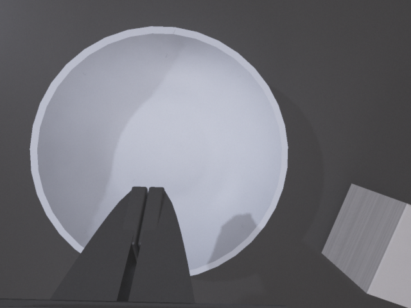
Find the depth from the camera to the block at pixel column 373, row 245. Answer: Approx. 15.3 centimetres
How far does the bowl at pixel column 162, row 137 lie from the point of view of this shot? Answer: Approx. 16.9 centimetres
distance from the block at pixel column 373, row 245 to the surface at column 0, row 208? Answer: Approx. 19.4 centimetres
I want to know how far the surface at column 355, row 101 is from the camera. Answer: Approx. 18.2 centimetres
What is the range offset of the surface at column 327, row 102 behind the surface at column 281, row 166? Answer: Approx. 3.0 centimetres
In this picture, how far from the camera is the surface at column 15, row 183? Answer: Approx. 16.7 centimetres
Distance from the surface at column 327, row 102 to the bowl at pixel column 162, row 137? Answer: Approx. 9.7 centimetres
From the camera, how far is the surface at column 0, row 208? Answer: Approx. 16.8 centimetres
